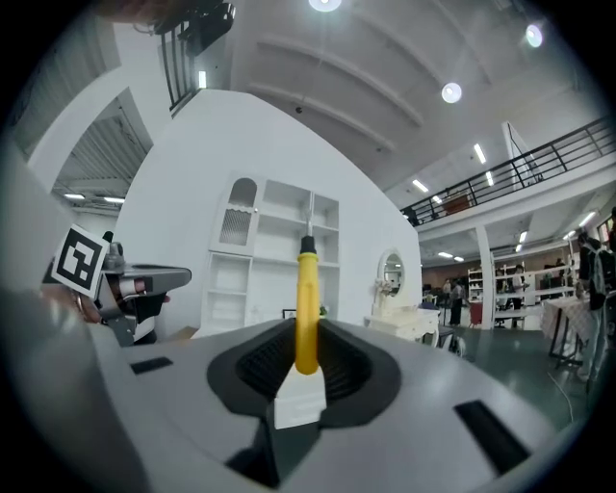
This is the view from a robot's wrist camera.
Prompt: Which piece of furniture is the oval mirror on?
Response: A white dressing table

Prompt: Depth reading at the screwdriver at column 307, row 306? Use a full sentence.
Response: The z-distance from the camera to the screwdriver at column 307, row 306 is 0.11 m.

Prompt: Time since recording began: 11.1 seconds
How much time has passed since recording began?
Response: 11.1 seconds

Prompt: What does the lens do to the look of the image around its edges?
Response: It gives a wide fisheye view, with curved lines and dark corners.

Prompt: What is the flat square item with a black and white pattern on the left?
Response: A printed visual marker

